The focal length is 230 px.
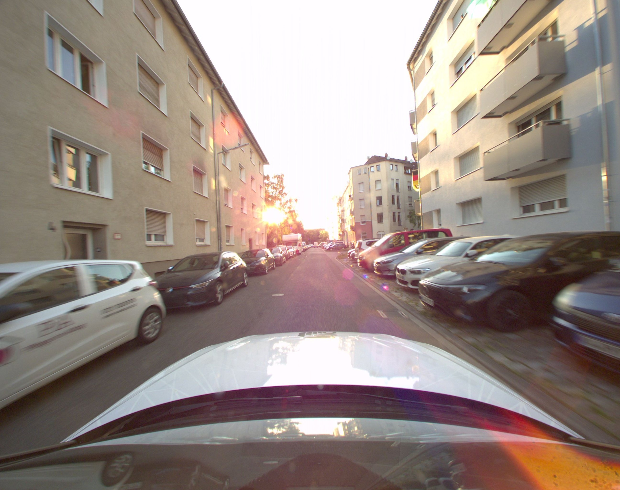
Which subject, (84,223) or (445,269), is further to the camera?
(84,223)

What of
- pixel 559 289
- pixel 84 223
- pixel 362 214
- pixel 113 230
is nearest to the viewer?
pixel 559 289

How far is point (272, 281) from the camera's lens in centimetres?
954

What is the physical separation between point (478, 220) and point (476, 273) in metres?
11.1

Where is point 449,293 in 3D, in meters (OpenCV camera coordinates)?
(2.29, 0.84, 3.95)

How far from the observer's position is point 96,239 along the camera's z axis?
25.2 ft

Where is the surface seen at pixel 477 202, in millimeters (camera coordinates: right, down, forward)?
(9061, -2262, 12878)

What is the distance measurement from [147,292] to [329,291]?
15.3 feet

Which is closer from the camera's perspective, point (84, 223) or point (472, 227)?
point (84, 223)

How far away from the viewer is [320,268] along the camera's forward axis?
1341cm

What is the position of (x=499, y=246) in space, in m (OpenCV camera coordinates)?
(4.04, 0.07, 5.07)

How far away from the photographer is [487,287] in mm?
3708

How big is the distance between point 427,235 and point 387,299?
21.6 feet

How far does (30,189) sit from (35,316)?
5649mm

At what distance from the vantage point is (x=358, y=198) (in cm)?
5006

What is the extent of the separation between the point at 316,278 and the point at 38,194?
8523mm

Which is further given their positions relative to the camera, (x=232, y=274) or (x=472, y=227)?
(x=472, y=227)

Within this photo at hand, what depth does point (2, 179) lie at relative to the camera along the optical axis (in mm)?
5188

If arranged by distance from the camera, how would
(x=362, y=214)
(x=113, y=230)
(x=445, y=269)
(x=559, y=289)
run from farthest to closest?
(x=362, y=214) > (x=113, y=230) > (x=445, y=269) > (x=559, y=289)

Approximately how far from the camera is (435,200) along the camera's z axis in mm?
16657

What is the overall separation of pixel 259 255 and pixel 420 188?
14.1m

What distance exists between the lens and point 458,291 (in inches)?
154

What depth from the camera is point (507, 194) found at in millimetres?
10458
